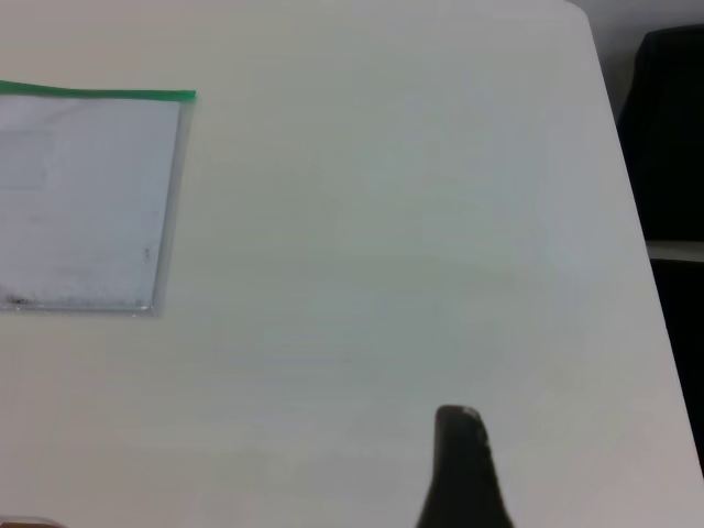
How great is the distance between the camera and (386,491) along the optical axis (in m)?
0.45

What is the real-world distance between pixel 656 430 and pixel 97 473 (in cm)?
38.7

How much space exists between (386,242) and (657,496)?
0.876 ft

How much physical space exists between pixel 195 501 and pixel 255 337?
0.398 feet

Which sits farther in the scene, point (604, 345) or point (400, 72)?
point (400, 72)

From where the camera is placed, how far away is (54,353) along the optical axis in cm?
48.2

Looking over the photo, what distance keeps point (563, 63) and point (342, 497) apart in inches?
18.95

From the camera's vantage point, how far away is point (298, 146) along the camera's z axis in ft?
1.96

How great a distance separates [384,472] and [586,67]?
0.46 m

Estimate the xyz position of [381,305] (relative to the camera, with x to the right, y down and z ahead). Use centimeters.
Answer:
(2.7, 2.8, 52.0)

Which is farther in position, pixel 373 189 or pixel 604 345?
pixel 373 189

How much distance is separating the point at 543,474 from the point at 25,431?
351 millimetres

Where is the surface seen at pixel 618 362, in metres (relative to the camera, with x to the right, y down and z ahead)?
(0.206, 0.070, 0.509)

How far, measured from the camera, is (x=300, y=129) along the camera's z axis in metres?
0.61

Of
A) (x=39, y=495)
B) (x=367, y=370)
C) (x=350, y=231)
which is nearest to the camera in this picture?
(x=39, y=495)

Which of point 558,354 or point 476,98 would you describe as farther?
point 476,98

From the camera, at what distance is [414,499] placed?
0.45m

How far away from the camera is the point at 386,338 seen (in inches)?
19.93

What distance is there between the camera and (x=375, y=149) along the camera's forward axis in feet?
1.98

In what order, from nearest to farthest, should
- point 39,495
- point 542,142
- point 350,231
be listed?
1. point 39,495
2. point 350,231
3. point 542,142

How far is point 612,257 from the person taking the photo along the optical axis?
1.832 ft

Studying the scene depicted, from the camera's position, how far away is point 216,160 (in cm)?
58.3

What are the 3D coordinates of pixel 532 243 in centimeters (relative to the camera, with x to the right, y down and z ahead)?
(15.6, -2.2, 56.1)
